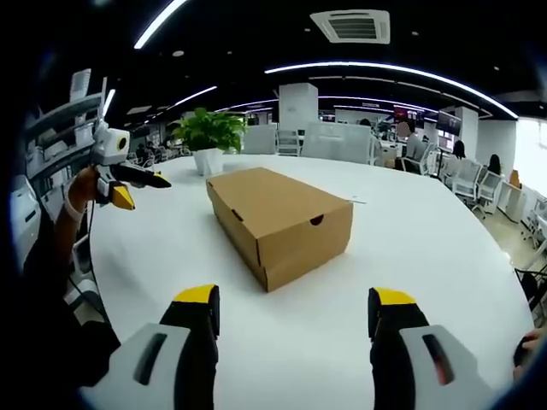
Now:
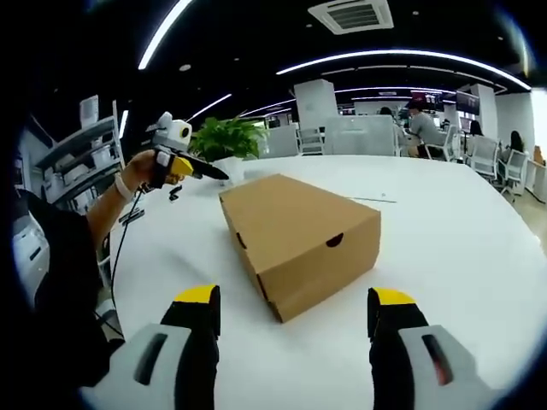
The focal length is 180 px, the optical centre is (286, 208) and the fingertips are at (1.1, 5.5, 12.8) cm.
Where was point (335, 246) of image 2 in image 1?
[316, 225]
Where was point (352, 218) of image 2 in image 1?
[330, 205]
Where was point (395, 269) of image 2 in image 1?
[365, 256]
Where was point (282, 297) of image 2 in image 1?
[271, 264]
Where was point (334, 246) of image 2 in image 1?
[316, 225]
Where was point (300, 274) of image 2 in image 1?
[287, 246]
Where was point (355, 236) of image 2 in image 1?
[332, 220]
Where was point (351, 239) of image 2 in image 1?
[329, 221]
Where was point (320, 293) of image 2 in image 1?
[301, 267]
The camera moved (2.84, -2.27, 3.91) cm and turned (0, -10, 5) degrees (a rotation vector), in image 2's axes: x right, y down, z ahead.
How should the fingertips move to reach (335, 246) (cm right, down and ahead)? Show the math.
Same point in image 1: (316, 225)
Lens distortion: too large to triangulate
Estimated depth ≈ 17.4 cm
Right of the camera ≈ 4.9 cm
Down from the camera ≈ 3.8 cm
From the fingertips = (right, down, depth) - fingertips = (4.9, 3.8, 17.4) - (1.1, 5.5, 12.8) = (3.8, -1.7, 4.6) cm
Between the fingers? no
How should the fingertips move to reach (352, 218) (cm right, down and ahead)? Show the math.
Same point in image 1: (330, 205)
Lens distortion: small
Without the rotation = (330, 205) rotated by (0, 10, -5) degrees = (365, 199)
Parallax in y = 199 - 218 = -19 px
Pixels from centre = 199 - 208 = -9 px
Depth = (focal length × move down - pixels from centre × move ahead) / parallax = (180 × (-2.27) - (-9) × 3.91) / (-19) = (-408.6 - (-35.19)) / (-19) = -373.41 / (-19) = 19.7 cm
Right of the camera ≈ 7.6 cm
Down from the camera ≈ 1.1 cm
From the fingertips = (right, down, depth) - fingertips = (7.6, 1.1, 19.7) - (1.1, 5.5, 12.8) = (6.5, -4.4, 6.9) cm
Between the fingers? no
